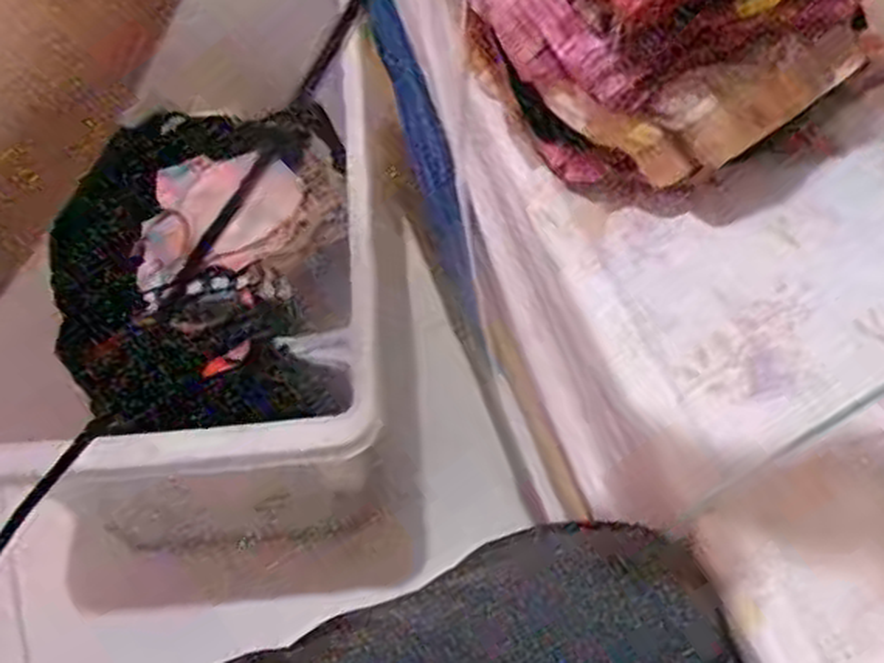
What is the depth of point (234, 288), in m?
0.86
